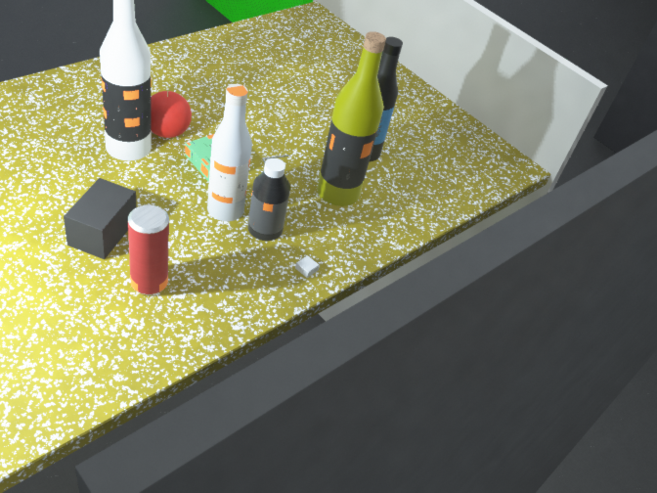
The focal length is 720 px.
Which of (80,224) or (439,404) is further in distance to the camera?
(80,224)

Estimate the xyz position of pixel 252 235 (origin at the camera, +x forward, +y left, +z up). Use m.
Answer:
(1.143, 0.121, 0.018)

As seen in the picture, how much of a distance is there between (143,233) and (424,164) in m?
0.61

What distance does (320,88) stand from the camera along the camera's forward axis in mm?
1464

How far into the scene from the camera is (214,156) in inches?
42.29

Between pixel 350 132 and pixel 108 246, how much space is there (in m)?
0.40

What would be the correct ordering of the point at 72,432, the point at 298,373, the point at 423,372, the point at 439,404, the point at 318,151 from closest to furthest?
1. the point at 298,373
2. the point at 423,372
3. the point at 439,404
4. the point at 72,432
5. the point at 318,151

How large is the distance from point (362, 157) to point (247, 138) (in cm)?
19.9

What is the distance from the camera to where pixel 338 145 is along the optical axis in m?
1.14

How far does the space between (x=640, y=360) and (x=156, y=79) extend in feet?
3.42

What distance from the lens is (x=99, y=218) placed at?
1028 millimetres

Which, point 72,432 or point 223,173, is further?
point 223,173

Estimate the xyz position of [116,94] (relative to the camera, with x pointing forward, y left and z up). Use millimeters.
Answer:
(1121, 331, 238)

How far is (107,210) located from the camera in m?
1.04

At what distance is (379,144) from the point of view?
1.30m

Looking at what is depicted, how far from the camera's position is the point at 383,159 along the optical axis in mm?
1337

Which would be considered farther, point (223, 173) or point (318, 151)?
point (318, 151)

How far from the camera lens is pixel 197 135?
50.92 inches

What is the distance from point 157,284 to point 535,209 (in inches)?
28.82

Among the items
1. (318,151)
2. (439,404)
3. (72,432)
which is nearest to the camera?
(439,404)

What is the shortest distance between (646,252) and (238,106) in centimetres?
60.9

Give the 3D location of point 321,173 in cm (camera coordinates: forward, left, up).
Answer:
(121.6, 1.2, 12.3)

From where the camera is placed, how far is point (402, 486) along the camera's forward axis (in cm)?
54.3
